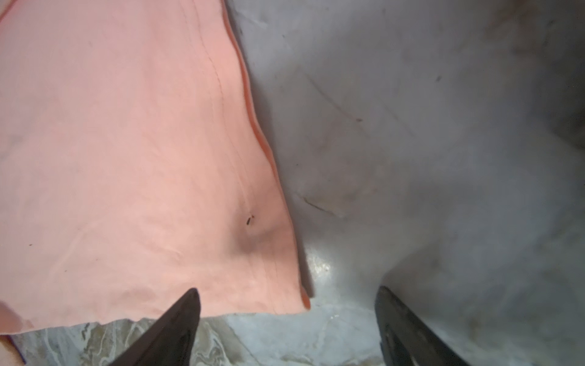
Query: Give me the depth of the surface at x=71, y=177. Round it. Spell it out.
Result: fourteen centimetres
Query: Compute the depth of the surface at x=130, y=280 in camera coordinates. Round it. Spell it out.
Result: fourteen centimetres
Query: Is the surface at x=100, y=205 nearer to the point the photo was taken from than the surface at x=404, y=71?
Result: no
